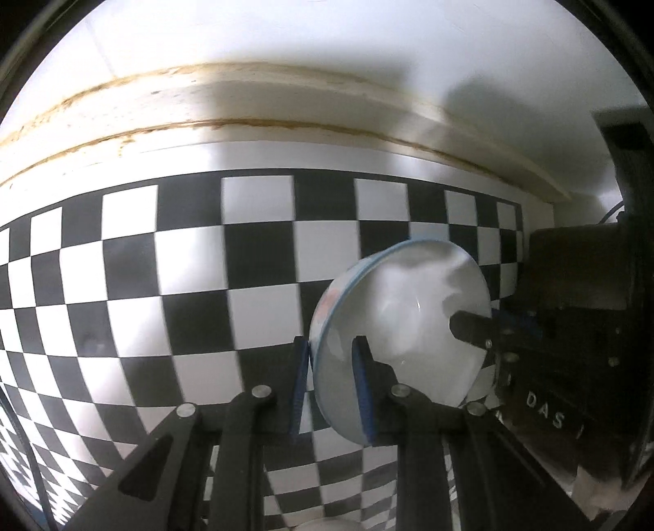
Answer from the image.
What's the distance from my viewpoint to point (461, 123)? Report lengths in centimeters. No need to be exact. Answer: Roughly 15 cm.
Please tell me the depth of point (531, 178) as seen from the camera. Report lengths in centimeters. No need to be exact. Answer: Maybe 21 cm.
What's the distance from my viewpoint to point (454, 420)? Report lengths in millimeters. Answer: Maybe 64 mm.
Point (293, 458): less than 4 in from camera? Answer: No.
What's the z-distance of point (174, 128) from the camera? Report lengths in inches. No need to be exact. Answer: The depth is 5 in.
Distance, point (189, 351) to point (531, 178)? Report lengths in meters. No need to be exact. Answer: That's roughly 0.37 m.
